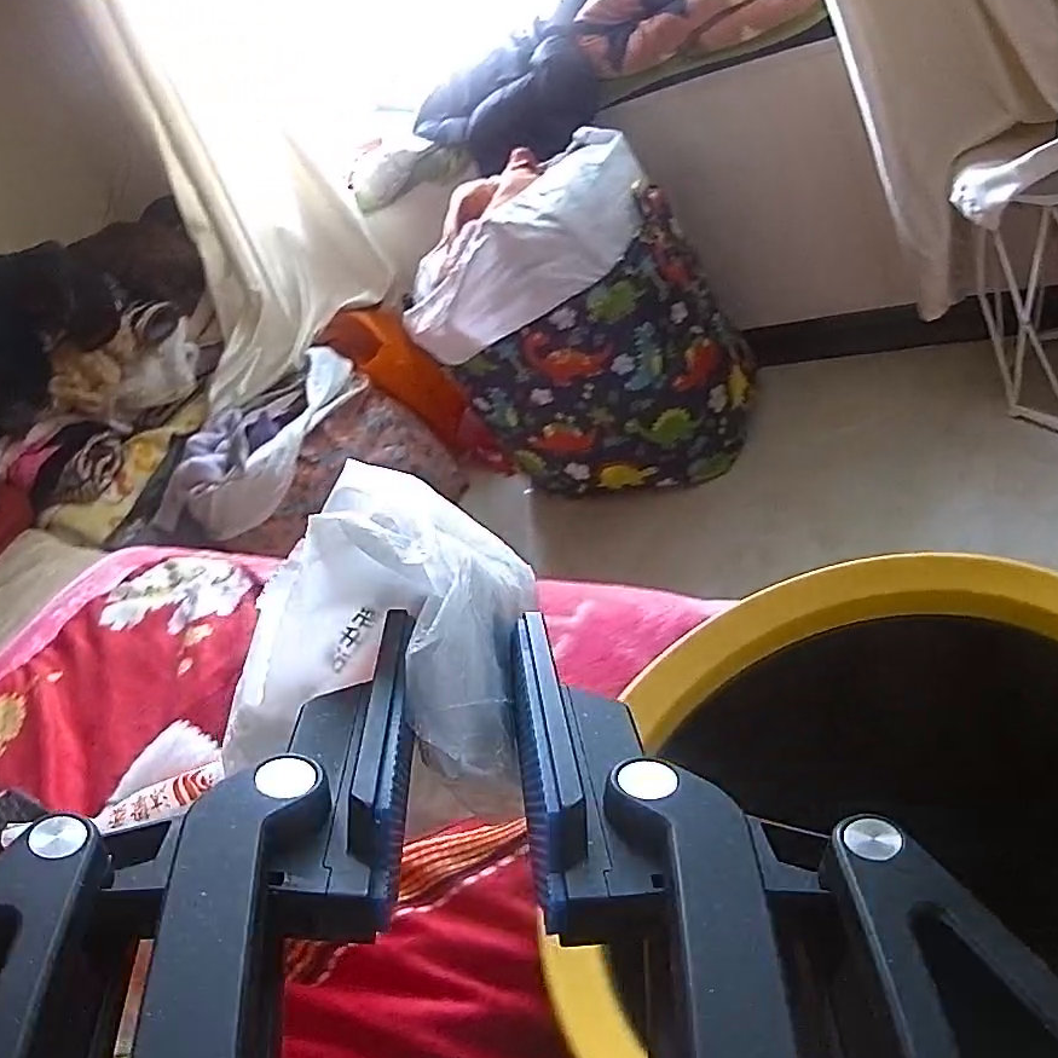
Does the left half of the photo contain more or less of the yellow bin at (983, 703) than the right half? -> Less
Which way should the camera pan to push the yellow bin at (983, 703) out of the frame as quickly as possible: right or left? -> Left
